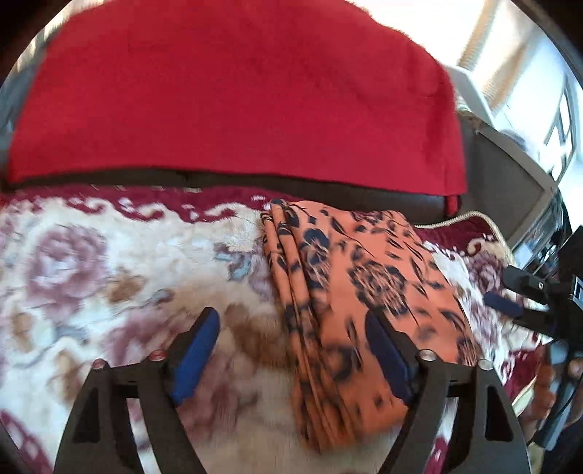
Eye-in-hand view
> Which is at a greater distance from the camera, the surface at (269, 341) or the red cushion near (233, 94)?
The red cushion near (233, 94).
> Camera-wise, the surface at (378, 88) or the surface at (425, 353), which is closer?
The surface at (425, 353).
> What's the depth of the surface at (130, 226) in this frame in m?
0.237 meters.
